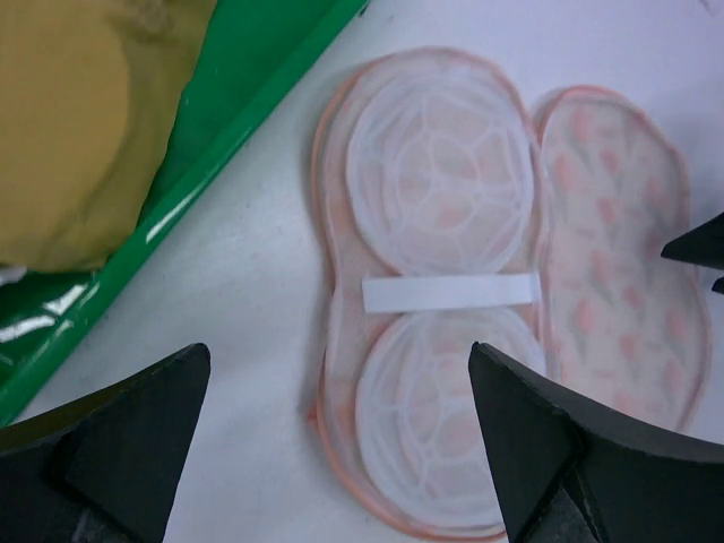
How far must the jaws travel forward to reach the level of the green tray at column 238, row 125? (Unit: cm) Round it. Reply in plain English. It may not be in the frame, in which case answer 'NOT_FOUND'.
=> 11 centimeters ahead.
